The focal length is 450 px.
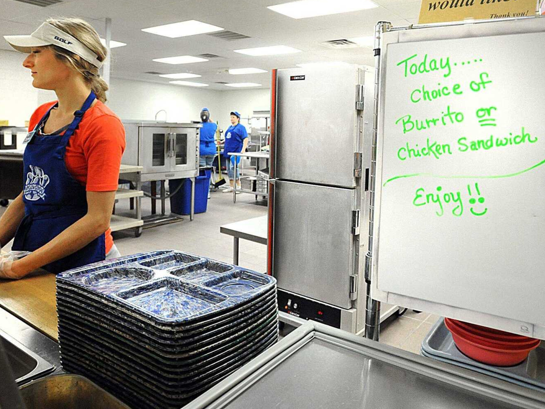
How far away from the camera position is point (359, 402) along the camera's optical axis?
75 cm

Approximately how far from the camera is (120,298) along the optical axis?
0.86m

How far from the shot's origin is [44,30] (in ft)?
4.66

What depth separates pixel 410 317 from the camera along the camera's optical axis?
367 cm

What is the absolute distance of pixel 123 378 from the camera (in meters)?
0.85

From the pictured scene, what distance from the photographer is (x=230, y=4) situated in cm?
577

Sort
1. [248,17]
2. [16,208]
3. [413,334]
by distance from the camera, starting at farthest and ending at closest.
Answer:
1. [248,17]
2. [413,334]
3. [16,208]

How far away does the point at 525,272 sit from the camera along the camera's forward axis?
786 mm

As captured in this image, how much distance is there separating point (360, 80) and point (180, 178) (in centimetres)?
481

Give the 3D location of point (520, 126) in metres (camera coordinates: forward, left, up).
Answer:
(0.78, -0.42, 0.13)

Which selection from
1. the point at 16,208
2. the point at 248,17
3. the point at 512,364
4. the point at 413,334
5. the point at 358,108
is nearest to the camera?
the point at 512,364

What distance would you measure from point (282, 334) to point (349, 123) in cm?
158

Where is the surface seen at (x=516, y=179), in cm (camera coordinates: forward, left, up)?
(79, -42, 4)

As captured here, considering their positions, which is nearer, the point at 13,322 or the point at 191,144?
the point at 13,322

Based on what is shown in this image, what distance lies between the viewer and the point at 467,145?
32.6 inches

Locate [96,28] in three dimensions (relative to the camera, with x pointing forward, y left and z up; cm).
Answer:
(728, 282, 283)

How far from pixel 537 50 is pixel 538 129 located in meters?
0.13

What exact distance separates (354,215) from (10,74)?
10.0 m

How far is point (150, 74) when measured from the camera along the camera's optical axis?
13442mm

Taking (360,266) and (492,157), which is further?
(360,266)

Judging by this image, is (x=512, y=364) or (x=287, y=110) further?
(x=287, y=110)

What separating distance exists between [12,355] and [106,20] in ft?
21.6

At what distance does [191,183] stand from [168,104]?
1011 cm
